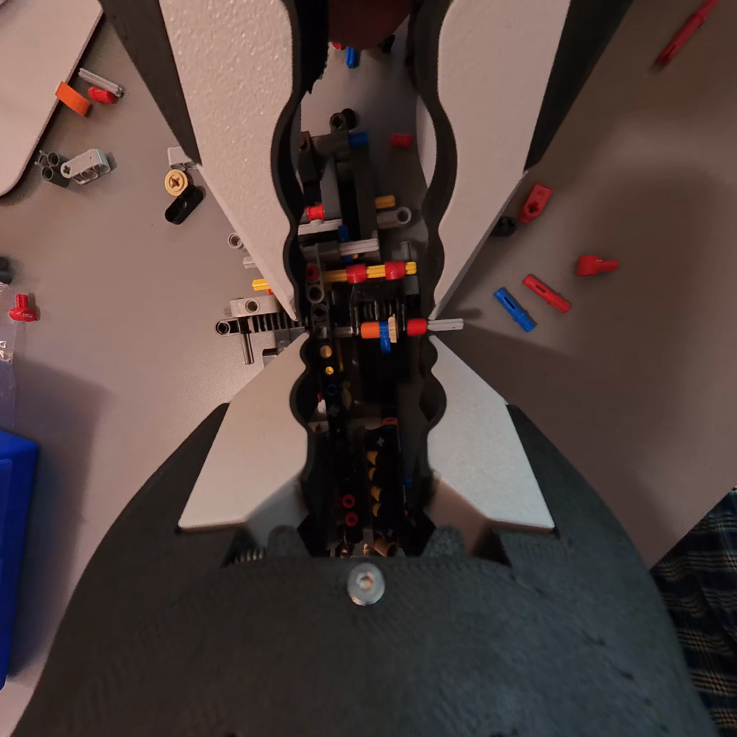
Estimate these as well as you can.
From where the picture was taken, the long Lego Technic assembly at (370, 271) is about 13 cm away.
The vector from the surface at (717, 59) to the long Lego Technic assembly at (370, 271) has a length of 16 cm.
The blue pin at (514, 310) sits 14 cm from the camera.
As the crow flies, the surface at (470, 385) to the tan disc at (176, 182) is 18 cm.
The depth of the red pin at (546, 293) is 14 cm.
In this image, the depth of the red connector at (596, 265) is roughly 13 cm.
